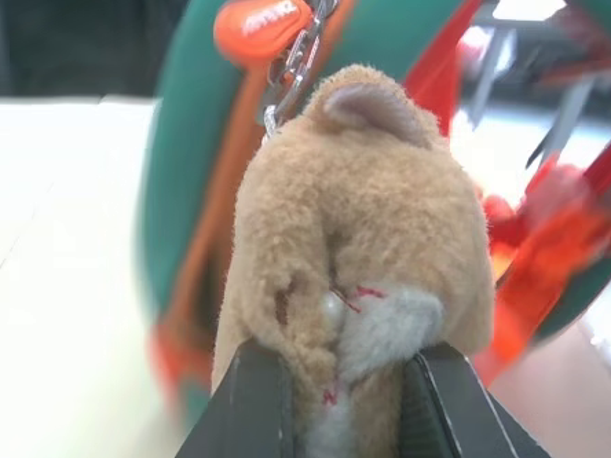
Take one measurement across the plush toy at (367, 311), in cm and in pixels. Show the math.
Actual size ≈ 4.4 cm
Edge pixels: (224, 291), (488, 329)
Apparent size = √((488 − 224)² + (329 − 291)²) = 267 px
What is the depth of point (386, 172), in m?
0.084
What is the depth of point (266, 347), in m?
0.079
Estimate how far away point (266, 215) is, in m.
0.081
